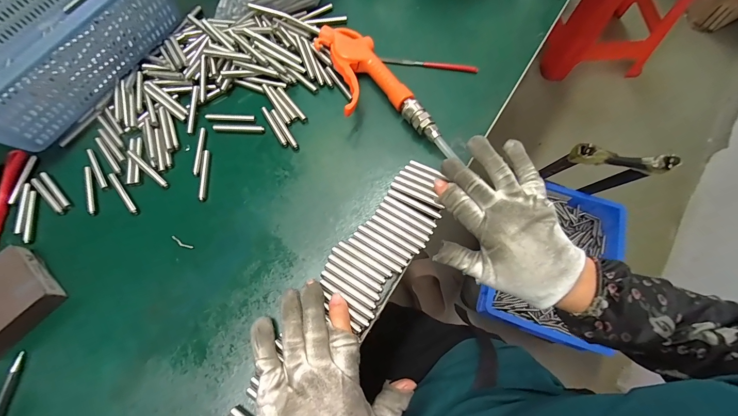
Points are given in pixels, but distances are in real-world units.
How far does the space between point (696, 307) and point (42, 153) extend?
0.663 m

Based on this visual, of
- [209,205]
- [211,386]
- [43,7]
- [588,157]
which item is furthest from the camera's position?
[588,157]

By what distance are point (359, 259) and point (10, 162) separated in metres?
0.401

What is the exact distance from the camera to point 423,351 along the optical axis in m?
0.449

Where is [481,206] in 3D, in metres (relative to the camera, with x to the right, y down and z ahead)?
(0.103, -0.002, 0.289)

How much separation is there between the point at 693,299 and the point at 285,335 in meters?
0.338

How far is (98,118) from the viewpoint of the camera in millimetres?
376

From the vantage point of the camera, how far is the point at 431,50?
46.2 centimetres

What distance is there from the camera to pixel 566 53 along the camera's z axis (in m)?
1.291

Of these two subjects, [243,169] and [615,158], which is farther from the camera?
[615,158]

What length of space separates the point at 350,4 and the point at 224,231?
16.21 inches

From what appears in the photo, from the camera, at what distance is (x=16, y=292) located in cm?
28.9

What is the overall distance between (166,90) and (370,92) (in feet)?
0.796

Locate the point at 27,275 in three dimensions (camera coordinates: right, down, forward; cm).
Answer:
(-31.9, 6.3, 29.6)

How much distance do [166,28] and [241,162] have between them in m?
0.228

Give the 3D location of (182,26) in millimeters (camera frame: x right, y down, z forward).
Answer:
(-254, -248, 431)

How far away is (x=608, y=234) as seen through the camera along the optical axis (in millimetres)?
912

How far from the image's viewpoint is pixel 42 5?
431 mm

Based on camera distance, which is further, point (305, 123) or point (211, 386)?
point (305, 123)

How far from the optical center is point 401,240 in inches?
11.97

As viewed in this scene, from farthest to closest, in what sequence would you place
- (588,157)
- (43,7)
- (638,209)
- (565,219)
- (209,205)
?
(638,209) → (565,219) → (588,157) → (43,7) → (209,205)

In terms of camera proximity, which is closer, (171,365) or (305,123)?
(171,365)

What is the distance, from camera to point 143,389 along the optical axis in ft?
0.902
